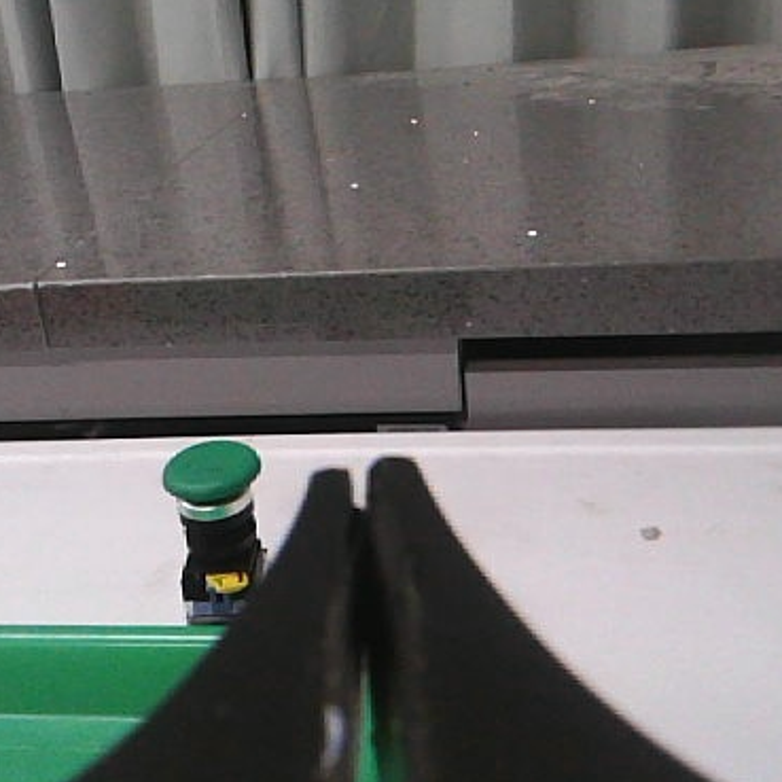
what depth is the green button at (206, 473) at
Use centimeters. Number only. 40.3
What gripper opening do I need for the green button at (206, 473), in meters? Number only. 0.036
